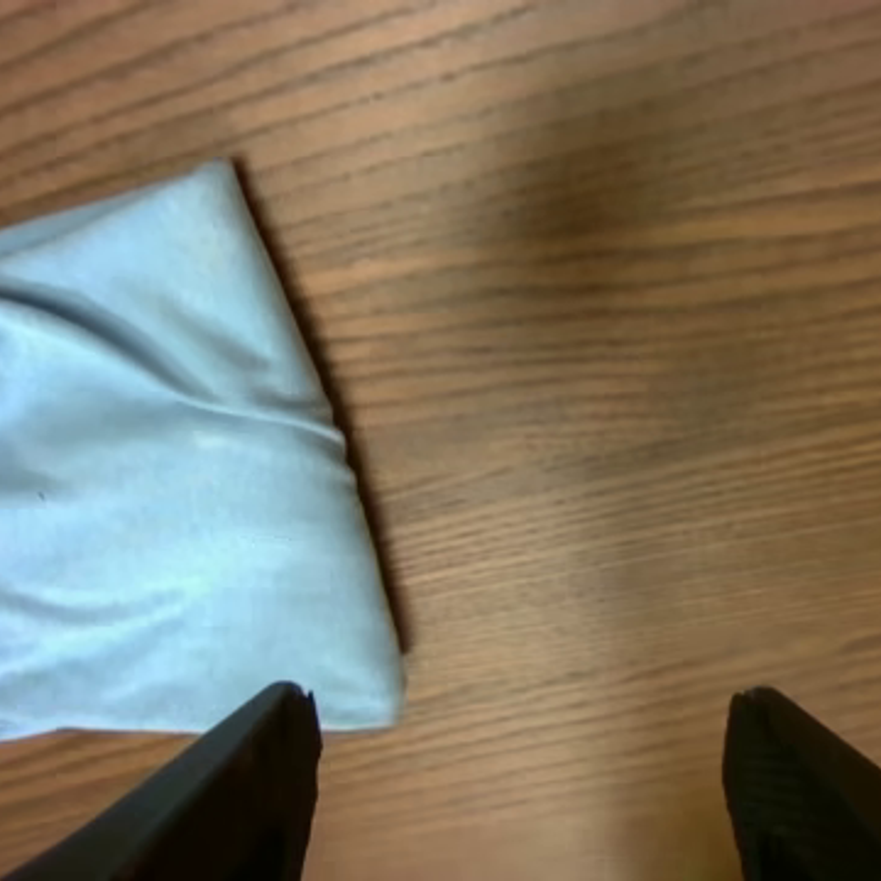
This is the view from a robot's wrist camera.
How much more must the gripper move forward for its fingers to be level with the blue cloth at <62, 551>? Give it in cm. Roughly is fine. Say it as you would aloud. fourteen centimetres
The blue cloth at <62, 551> right of the gripper? no
